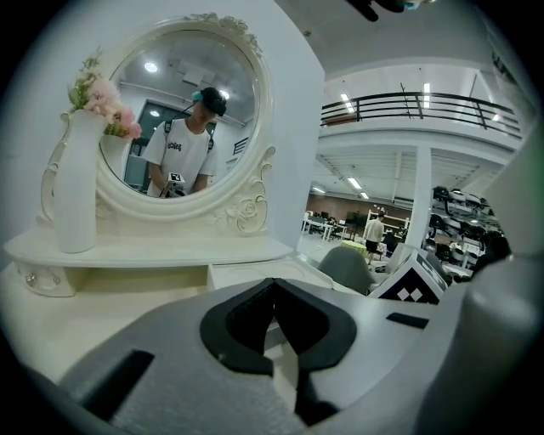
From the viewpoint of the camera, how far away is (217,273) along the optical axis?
0.218 meters

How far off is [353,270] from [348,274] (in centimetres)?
4.5

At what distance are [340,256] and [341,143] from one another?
8.184 ft

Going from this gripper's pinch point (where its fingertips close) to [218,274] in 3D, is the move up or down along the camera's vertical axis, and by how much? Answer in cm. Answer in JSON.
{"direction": "down", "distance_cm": 5.9}

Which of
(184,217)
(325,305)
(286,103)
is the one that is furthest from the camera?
(286,103)

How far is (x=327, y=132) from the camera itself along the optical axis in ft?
7.774

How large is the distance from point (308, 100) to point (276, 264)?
2.553 feet

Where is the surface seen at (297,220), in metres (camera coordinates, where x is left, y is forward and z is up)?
(-0.135, 0.658, -0.028)

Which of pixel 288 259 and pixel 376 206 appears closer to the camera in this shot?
pixel 288 259

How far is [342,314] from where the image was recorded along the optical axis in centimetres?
5.1

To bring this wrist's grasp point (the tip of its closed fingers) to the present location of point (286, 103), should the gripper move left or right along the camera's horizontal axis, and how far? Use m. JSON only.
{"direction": "right", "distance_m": 0.050}

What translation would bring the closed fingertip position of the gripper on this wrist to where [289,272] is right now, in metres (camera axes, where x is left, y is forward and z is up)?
(-0.033, 0.177, -0.083)

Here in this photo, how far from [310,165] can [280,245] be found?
18.28 inches

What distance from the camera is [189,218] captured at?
291 millimetres

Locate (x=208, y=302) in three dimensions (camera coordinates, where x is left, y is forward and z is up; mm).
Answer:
(38, 64, -53)

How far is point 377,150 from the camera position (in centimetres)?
191.8

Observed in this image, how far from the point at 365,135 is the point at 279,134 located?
2525mm

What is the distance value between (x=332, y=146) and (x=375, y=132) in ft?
2.919

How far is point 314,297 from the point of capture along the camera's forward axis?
0.237 feet

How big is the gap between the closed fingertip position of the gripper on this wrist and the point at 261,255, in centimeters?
21.5

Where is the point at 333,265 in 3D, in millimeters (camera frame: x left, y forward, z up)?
(-390, 736, -320)

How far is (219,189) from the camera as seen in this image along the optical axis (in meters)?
0.323

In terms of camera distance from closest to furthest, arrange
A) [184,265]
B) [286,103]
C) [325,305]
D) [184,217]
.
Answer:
[325,305] < [184,265] < [184,217] < [286,103]

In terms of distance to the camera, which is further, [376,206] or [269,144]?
[376,206]

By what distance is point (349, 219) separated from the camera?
16.482 ft

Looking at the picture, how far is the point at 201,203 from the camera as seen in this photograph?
0.298 m

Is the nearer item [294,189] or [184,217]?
[184,217]
